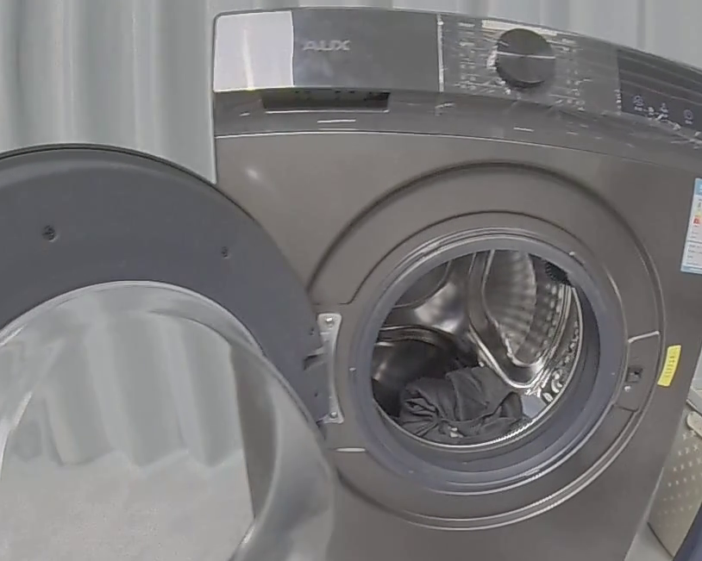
Operator: In this picture, how far from the camera is the open door at (48, 409), in centimeters? Return JSON.
Robot: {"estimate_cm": 21.0}
Operator: Tell me how far it is between the spot at pixel (231, 246) and the spot at pixel (399, 251). Report lengths in centimeters. Return JSON.
Robot: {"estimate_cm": 19.6}
Operator: The spot at pixel (580, 102) is how far from the camera, in centimeters? Return JSON.
Robot: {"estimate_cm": 42.3}
Operator: How far away does the spot at pixel (560, 115) sit from the point where this was shot, in centimeters? Return JSON.
Robot: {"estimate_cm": 42.9}
Operator: How far is the open door at (48, 409) from the spot at pixel (262, 207), in centimeters? Return JSON.
Robot: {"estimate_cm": 29.0}
Operator: Which is nearer to the camera, would you say: the spot at pixel (344, 504) or the spot at pixel (231, 246)? Return JSON.
Robot: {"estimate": "spot at pixel (231, 246)"}
Operator: How far does the camera sit from the spot at pixel (305, 115), in centimeters? Return JSON.
Robot: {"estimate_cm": 43.3}
Operator: Distance of the spot at pixel (262, 207) from the lens, in centimeters? Return JSON.
Robot: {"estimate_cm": 45.2}
